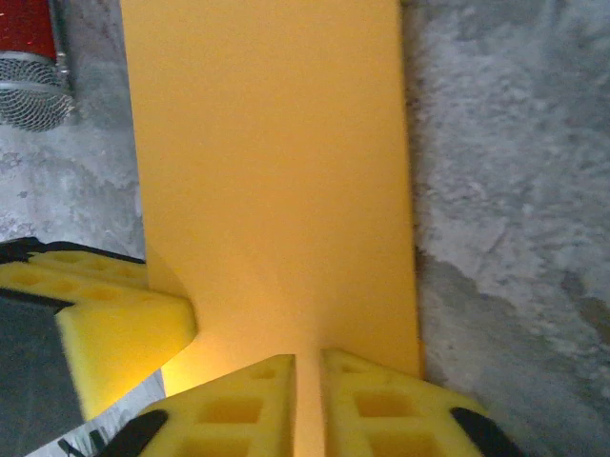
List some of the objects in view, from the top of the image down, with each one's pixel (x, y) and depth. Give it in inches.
red microphone: [35, 94], 9.4 in
orange rectangular board: [271, 134], 3.6 in

